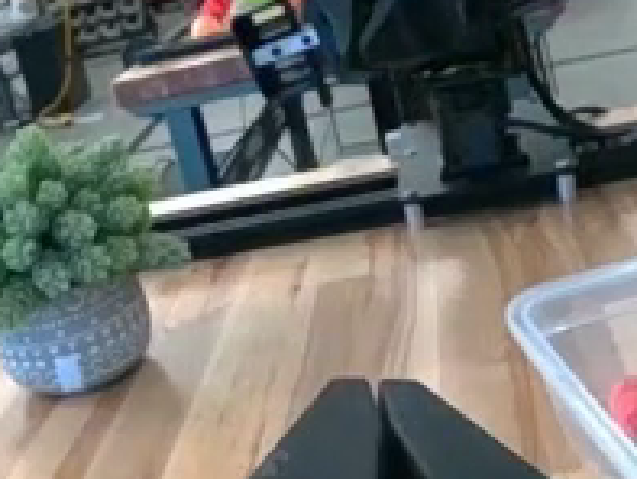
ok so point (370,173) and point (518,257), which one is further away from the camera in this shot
point (370,173)

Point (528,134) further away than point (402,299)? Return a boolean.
true

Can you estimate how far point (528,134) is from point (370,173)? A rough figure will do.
approximately 12 cm

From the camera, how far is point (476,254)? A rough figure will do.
approximately 66 cm

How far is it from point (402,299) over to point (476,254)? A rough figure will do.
approximately 7 cm

